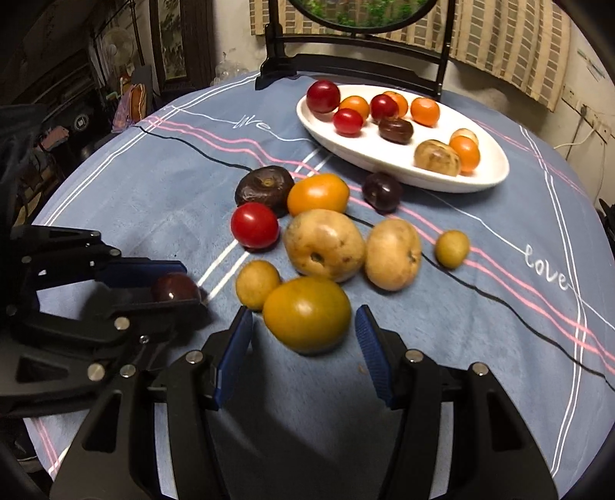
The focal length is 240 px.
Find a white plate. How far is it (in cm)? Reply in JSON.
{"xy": [374, 160], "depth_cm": 16.1}
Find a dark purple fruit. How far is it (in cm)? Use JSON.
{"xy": [381, 190], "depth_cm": 16.4}
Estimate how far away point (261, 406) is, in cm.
10.1
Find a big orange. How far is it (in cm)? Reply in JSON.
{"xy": [327, 191], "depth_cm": 14.3}
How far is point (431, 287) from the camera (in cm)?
13.7
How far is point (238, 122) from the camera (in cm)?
27.9
